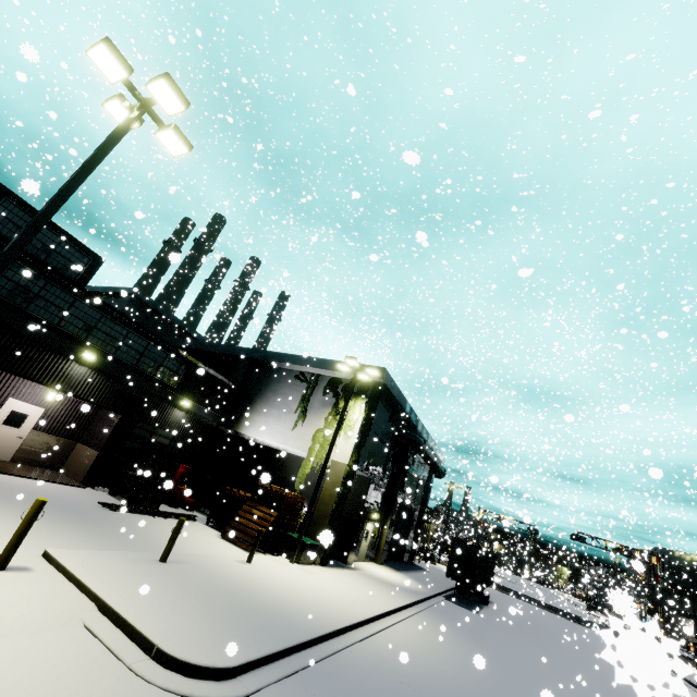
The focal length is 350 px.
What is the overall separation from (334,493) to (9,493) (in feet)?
41.9

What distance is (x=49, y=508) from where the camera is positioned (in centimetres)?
1152

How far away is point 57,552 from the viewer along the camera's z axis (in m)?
7.99

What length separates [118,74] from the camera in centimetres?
761

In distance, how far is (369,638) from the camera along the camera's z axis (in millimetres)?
10719

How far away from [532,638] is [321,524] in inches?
567

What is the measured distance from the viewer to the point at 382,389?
2159cm

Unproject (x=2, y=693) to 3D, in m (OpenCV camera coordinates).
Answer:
(-4.28, 4.27, 4.32)

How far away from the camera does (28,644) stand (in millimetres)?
5297

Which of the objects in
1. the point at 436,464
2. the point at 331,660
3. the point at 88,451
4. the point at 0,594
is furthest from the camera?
the point at 436,464

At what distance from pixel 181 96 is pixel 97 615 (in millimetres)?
10693

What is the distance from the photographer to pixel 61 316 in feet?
49.3

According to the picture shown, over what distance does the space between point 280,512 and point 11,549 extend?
1112cm

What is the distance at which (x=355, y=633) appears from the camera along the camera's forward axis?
1048 cm

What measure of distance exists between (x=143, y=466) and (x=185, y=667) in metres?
15.5

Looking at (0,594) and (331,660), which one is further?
(331,660)

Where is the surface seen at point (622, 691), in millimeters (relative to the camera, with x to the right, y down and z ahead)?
(12354, 15449, 15719)

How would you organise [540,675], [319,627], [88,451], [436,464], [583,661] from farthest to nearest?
[436,464] > [583,661] > [88,451] > [540,675] > [319,627]

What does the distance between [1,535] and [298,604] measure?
785 cm

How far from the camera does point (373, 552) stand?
24.8 metres

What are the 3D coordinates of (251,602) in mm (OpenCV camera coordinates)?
(-2602, 6790, 9305)

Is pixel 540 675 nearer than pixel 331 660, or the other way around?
pixel 331 660

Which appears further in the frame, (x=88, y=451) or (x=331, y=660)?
(x=88, y=451)
